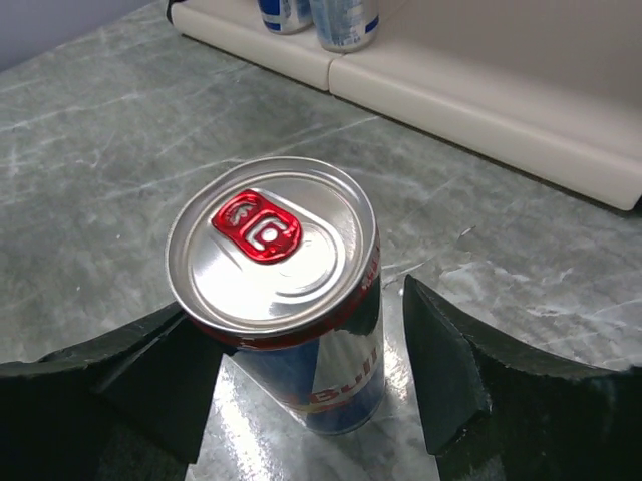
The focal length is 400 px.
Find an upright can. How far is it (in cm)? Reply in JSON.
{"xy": [272, 252], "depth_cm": 9.3}
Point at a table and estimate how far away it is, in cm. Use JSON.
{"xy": [101, 140], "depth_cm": 35.8}
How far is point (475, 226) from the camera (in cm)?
24.2
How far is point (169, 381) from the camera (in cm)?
9.4
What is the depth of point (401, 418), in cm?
19.0
